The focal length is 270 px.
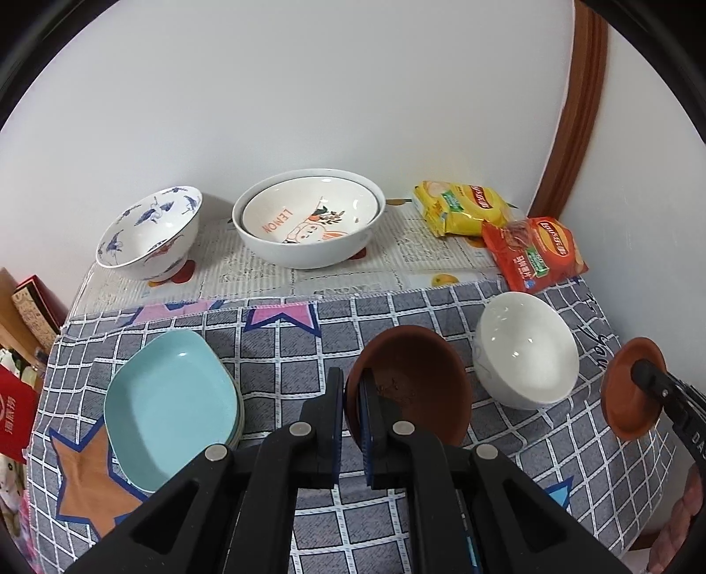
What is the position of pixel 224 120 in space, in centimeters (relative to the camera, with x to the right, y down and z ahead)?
(-18.2, -27.5, 29.8)

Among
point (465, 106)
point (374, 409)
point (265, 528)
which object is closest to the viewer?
point (265, 528)

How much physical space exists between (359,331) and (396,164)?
30.8 centimetres

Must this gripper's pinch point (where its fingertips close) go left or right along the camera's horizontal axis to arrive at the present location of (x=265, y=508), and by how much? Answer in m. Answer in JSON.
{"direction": "left", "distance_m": 0.017}

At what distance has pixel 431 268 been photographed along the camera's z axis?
34.8 centimetres

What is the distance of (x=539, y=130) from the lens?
367mm

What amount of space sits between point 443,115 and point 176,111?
42.2cm

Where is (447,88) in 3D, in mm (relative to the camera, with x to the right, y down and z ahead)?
(160, -354, 312)

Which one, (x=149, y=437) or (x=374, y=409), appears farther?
(x=149, y=437)

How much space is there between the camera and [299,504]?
172mm

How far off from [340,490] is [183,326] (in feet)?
0.76

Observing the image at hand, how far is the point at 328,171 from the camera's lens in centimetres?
38.4

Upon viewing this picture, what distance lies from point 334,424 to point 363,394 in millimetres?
19

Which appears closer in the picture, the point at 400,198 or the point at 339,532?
the point at 339,532

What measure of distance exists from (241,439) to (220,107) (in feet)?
1.38

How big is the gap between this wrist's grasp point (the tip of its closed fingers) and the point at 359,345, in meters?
0.14

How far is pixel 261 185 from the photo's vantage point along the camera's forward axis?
36.2 cm

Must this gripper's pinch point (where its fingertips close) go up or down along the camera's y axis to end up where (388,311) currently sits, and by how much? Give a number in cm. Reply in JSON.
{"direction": "up", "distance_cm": 3.0}

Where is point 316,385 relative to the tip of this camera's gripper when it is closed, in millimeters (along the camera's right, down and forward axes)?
(-30, 38, 116)

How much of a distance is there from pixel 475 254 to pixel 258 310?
12.33 inches

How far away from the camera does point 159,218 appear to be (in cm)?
35.3

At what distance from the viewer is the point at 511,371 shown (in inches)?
9.92

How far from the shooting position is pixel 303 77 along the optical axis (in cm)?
27.6

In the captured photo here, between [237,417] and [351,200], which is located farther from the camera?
[351,200]

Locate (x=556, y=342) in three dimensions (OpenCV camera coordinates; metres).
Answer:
(0.224, 0.038, 0.228)

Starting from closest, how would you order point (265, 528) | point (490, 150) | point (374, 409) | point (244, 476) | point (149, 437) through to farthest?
point (265, 528), point (244, 476), point (374, 409), point (149, 437), point (490, 150)

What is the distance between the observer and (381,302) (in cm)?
30.2
